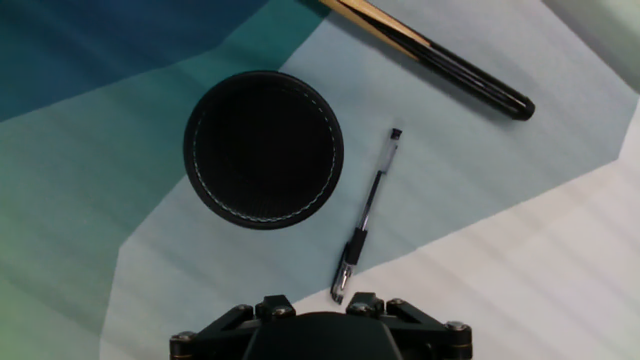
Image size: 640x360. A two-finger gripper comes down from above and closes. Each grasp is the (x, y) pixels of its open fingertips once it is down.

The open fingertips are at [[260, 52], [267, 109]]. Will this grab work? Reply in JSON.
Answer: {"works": true}

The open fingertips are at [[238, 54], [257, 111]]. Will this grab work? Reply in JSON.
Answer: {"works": true}

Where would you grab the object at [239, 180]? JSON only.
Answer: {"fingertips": [[255, 244], [257, 174]]}

